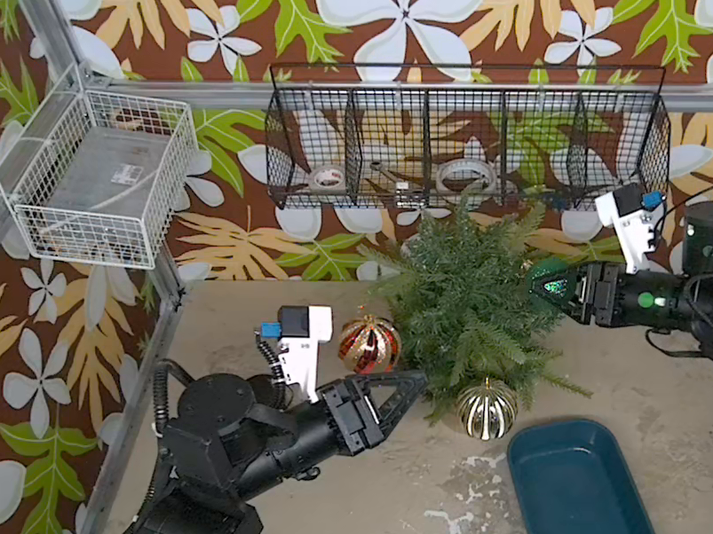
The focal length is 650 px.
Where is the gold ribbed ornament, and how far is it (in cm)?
(487, 412), 75.4 cm
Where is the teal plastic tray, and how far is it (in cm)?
(589, 525), 92.1 cm
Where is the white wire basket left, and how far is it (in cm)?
(92, 172), 87.6 cm
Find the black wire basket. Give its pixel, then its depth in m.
(431, 135), 0.990 m
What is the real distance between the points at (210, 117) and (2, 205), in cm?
35.0
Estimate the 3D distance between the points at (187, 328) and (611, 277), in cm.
84.8
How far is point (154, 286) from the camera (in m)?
1.229
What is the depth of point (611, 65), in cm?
92.8
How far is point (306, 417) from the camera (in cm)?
57.5
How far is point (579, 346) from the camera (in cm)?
113.3
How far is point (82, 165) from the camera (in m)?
0.891
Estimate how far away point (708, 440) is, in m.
1.027
